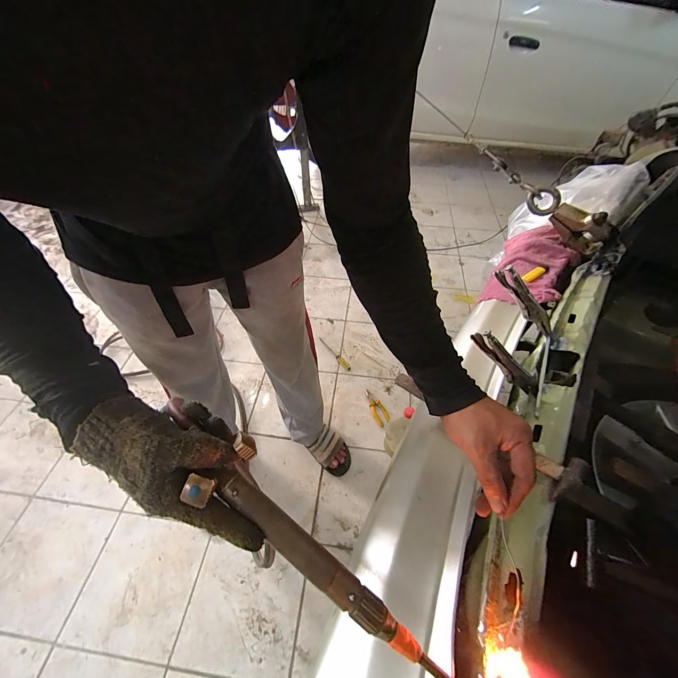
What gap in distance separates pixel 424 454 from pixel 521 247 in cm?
64.3

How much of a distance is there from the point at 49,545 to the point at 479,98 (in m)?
3.264

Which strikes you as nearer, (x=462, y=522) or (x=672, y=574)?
(x=462, y=522)

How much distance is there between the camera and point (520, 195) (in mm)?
2228

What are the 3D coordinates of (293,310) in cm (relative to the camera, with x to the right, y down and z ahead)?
(-9.6, -6.1, 66.1)

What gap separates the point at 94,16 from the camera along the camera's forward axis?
0.969 ft

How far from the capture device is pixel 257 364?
135.0 centimetres

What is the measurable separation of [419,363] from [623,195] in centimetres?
86.2

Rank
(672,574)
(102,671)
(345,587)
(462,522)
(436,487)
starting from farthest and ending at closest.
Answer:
(102,671) > (672,574) > (436,487) > (462,522) > (345,587)

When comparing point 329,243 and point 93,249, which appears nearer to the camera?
point 93,249

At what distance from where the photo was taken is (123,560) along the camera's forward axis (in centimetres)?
93.0

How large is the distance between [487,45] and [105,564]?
3.292 metres

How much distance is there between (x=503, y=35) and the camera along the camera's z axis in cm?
191.6

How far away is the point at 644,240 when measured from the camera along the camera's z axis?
0.982 metres

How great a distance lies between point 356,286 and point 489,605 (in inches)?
15.06

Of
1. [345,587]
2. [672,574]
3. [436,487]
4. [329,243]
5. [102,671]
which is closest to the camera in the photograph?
[345,587]

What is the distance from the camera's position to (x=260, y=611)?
862 mm

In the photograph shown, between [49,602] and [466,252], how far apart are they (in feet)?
7.632

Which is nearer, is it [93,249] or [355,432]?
[93,249]

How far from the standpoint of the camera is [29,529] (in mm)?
987

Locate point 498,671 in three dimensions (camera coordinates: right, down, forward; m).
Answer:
(0.149, 0.312, 0.290)

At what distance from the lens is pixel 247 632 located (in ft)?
2.753

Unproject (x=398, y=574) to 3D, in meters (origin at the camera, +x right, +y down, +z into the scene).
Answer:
(0.072, 0.285, 0.374)
